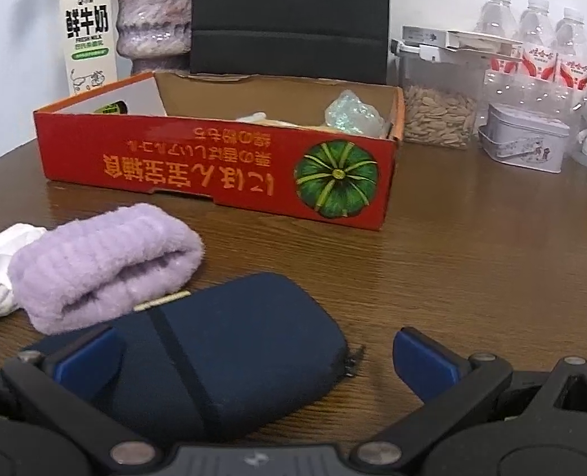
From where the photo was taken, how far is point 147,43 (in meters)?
0.48

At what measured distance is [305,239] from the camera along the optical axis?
29.1 cm

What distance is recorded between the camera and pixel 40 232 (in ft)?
0.83

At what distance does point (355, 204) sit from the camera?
11.66 inches

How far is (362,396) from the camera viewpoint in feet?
0.58

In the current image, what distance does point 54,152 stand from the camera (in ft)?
1.12

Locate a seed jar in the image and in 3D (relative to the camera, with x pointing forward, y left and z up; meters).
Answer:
(440,107), at (0.476, -0.183, 0.158)

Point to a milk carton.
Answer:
(88,31)

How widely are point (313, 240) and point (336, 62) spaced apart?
0.28 m

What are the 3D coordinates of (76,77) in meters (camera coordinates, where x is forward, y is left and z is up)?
(0.483, 0.290, 0.219)

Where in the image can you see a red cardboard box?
[167,169]

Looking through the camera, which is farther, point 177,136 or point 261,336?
point 177,136

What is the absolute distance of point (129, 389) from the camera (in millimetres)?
129

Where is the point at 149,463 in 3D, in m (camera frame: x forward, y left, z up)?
(0.052, 0.020, -0.033)

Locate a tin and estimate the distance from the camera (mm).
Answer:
(525, 141), 449 mm

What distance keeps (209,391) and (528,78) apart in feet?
1.87

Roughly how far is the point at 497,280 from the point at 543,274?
0.05 meters

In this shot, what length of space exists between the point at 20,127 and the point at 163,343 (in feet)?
2.73

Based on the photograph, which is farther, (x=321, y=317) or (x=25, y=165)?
(x=25, y=165)

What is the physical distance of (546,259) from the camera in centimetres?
28.2

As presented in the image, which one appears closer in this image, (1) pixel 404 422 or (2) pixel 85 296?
(1) pixel 404 422

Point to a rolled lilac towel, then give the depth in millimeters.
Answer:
[105, 265], 188 millimeters

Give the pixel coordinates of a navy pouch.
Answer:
[234, 350]
